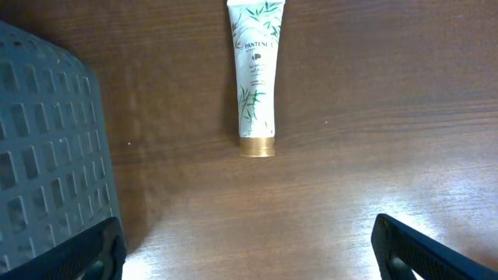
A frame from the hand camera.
What's the hand-relative offset to the tube? (in inches) Return JSON. Count left and up and forward as positive.
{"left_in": -0.2, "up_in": 3.0, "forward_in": 11.8}

Where does the grey slatted basket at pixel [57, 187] sit laterally compared with the fingertips? (in inches) Return JSON. Use signs: + is left.
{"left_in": 7.3}

Would the grey slatted basket remain out ahead of the end effector after it moves 9 inches forward? Return JSON.
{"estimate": false}

